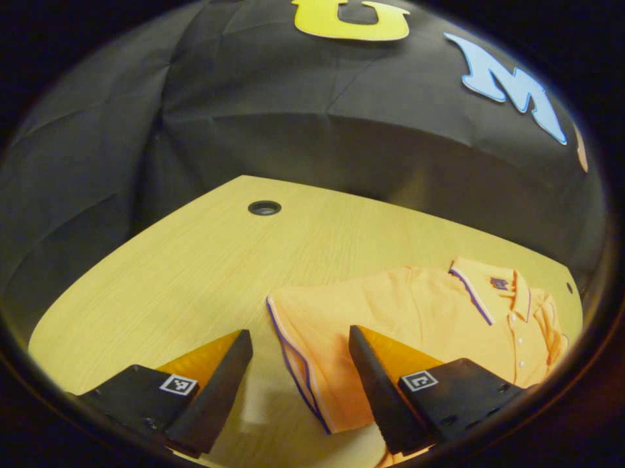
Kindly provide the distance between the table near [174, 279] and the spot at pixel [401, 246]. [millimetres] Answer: 297 mm
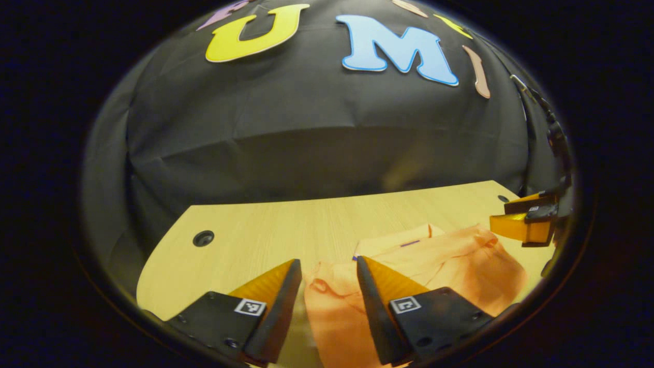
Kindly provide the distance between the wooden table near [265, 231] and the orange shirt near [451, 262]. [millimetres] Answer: 335 mm
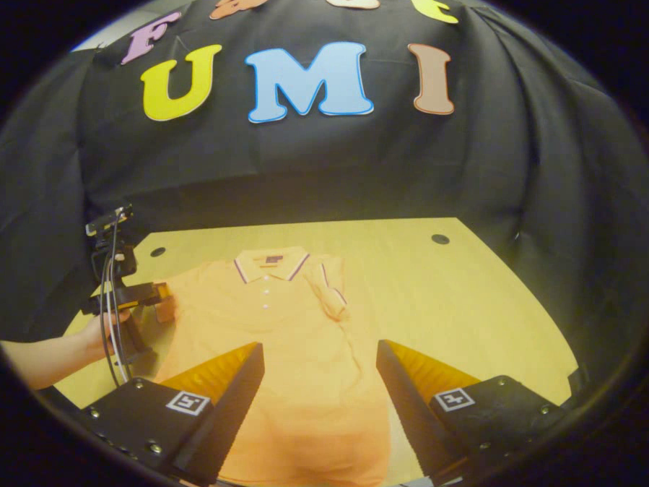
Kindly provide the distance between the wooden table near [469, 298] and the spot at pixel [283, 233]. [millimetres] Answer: 503 mm
